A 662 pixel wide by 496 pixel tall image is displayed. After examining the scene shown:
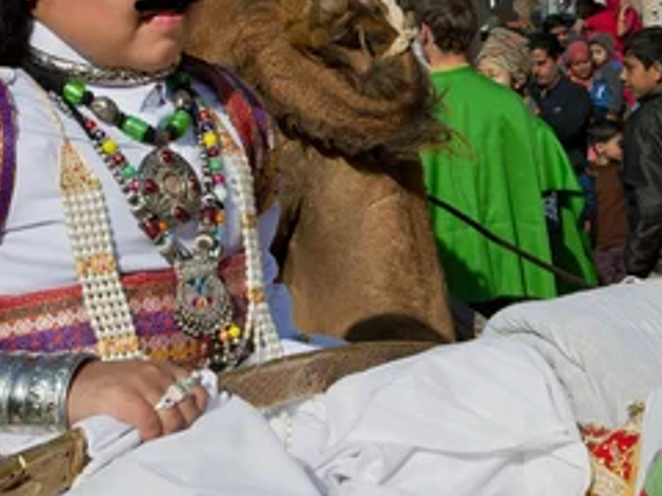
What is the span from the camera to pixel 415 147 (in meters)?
5.18

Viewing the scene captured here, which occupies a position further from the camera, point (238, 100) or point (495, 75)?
point (495, 75)

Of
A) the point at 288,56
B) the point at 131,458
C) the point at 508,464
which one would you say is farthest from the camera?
the point at 288,56

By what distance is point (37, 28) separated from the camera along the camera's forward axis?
118 inches

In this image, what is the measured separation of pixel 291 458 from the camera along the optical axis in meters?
2.66

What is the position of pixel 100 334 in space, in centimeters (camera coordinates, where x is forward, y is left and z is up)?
(284, 35, -13)

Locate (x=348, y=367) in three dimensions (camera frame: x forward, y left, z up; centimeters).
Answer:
(338, -3, -22)

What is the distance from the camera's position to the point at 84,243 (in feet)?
9.34

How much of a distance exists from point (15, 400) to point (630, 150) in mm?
5280

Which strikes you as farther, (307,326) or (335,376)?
(307,326)

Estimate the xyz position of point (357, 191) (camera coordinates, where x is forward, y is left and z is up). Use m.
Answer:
(5.17, -0.07, 0.16)

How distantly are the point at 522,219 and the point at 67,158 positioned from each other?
4429 mm

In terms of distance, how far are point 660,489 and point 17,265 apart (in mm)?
1121

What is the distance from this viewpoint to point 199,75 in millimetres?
3236

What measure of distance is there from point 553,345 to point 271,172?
71 centimetres

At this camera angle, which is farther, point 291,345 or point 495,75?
point 495,75

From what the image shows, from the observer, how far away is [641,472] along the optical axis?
2.45m

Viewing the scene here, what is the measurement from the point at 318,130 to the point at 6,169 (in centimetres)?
230

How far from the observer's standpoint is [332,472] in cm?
300

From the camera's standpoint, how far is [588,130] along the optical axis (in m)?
10.2

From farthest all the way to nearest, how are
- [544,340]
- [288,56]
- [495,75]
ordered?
[495,75]
[288,56]
[544,340]

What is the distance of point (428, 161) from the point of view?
7.02 meters

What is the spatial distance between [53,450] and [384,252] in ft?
8.88
